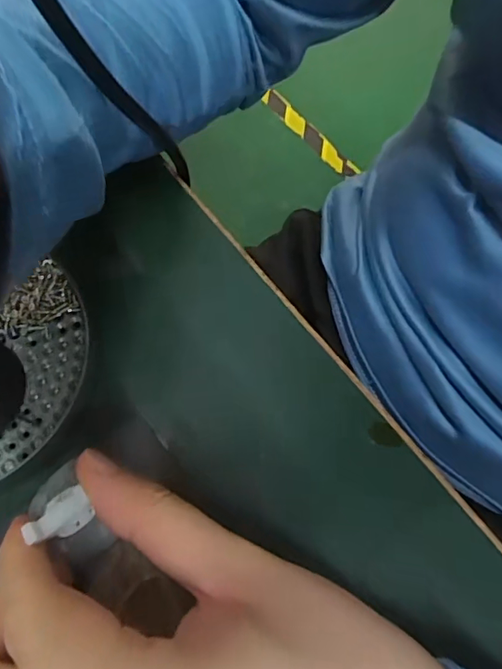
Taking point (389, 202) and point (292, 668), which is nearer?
point (292, 668)

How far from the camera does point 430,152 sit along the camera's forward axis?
0.30 meters

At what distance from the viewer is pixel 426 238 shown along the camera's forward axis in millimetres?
302

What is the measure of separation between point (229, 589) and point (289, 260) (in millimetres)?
338

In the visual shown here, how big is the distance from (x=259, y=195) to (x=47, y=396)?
1.22 m

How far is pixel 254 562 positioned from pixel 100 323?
0.410 ft

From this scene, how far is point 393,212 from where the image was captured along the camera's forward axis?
336 millimetres

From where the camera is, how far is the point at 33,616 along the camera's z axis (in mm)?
106

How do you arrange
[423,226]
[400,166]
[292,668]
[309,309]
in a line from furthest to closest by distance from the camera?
[309,309]
[400,166]
[423,226]
[292,668]

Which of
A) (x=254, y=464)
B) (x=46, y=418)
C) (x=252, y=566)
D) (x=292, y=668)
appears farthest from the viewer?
(x=254, y=464)

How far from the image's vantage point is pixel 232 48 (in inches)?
9.67

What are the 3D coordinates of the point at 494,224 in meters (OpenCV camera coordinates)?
(0.119, -0.055, 0.264)

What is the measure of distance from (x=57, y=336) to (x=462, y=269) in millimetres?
216

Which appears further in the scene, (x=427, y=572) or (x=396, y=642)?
(x=427, y=572)

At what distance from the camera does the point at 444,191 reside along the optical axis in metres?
0.29

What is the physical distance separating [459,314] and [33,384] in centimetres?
22.8

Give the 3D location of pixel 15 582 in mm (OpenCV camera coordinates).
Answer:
(-62, 65, 118)

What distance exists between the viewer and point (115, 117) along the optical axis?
173mm

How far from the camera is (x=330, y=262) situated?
0.38 meters

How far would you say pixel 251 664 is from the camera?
0.345ft

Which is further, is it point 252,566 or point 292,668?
point 252,566

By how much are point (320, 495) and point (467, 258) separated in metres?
0.16

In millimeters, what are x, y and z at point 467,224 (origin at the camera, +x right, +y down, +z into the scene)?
(112, -58, 276)
